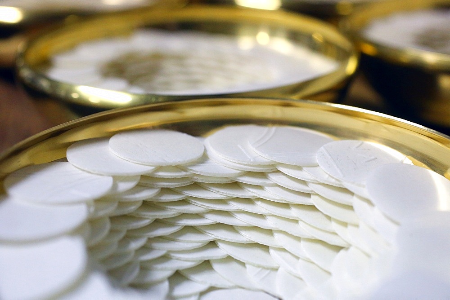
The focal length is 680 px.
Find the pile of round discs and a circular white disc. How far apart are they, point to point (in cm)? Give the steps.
Pile of round discs: at (186, 62), depth ~ 31.4 cm
Circular white disc: at (56, 184), depth ~ 19.9 cm
Offset in the image plane ~ 5.9 cm
Depth offset = 31.4 - 19.9 = 11.5 cm
Distance = sqrt(offset in the image plane**2 + depth offset**2) = sqrt(5.9**2 + 11.5**2) = 12.9 cm
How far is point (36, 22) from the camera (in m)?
0.341
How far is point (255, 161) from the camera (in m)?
0.209
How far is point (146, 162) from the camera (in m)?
0.205
